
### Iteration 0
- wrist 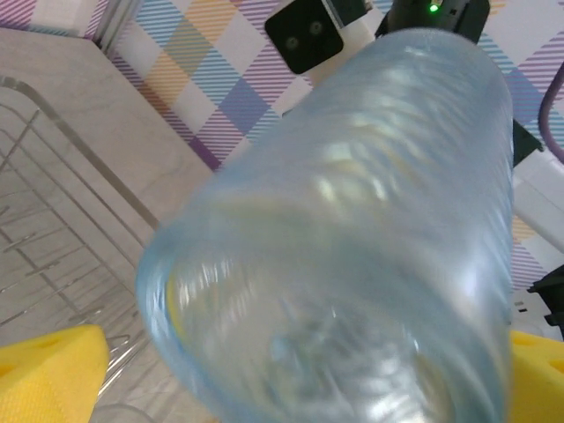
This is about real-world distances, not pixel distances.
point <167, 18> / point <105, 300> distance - 24 in
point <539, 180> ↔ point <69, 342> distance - 14 in
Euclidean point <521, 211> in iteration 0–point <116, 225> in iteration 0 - 19 in

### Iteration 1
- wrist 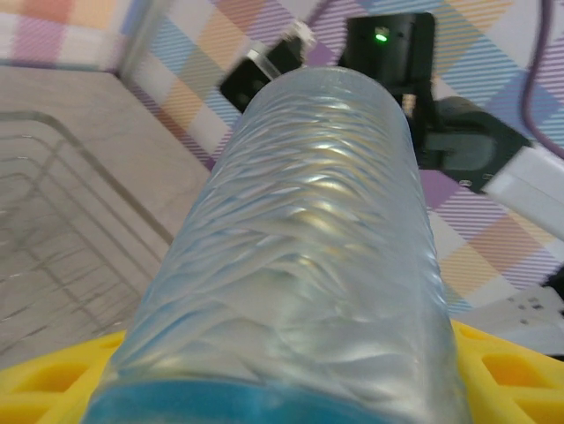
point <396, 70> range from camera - 11 in

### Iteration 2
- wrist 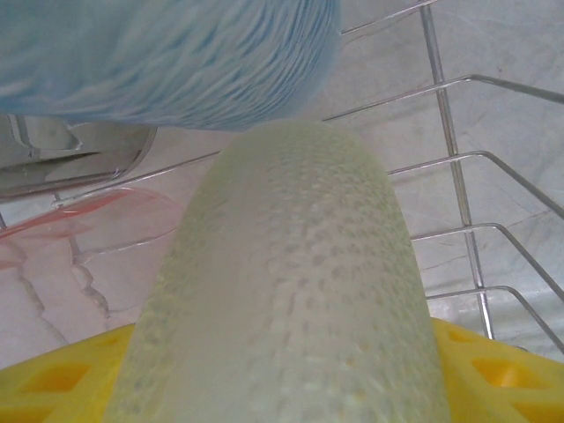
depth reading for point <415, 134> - 7 in
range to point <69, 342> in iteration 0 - 3 in

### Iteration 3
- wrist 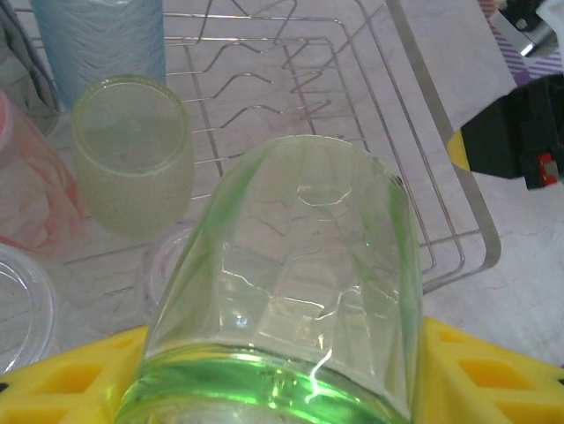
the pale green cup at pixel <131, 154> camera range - 7 in

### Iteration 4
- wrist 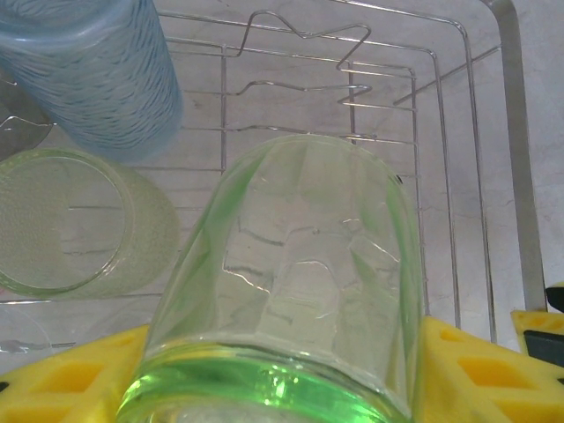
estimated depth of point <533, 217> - 14 in
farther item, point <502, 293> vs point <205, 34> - point <502, 293>

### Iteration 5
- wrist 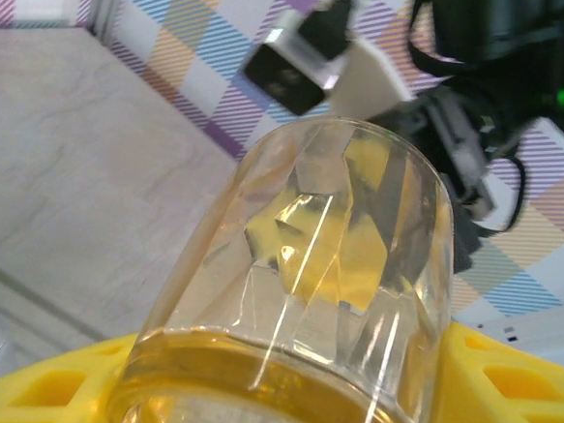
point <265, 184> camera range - 4 in
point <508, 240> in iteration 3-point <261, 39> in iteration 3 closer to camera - point <261, 39> in iteration 3
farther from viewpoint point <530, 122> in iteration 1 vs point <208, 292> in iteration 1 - point <530, 122> in iteration 1
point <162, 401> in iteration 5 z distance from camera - 3 in
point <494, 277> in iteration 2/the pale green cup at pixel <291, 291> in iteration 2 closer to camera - the pale green cup at pixel <291, 291> in iteration 2
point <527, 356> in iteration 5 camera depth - 3 in
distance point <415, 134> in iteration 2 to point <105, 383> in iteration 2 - 6 in
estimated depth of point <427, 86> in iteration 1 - 11 in
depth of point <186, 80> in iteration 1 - 32 in
